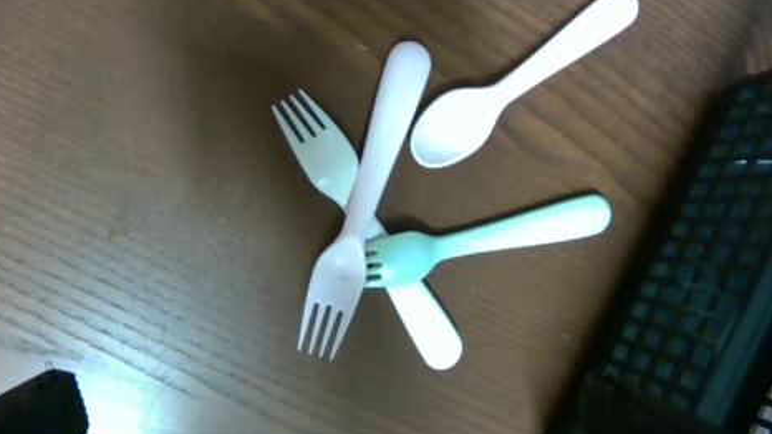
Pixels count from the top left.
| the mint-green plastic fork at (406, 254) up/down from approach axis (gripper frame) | Down: 6.4 centimetres |
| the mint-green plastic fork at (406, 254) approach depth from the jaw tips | 15.8 centimetres |
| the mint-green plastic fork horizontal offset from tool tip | Right: 4.0 centimetres |
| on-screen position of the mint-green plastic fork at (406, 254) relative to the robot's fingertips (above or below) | Above |
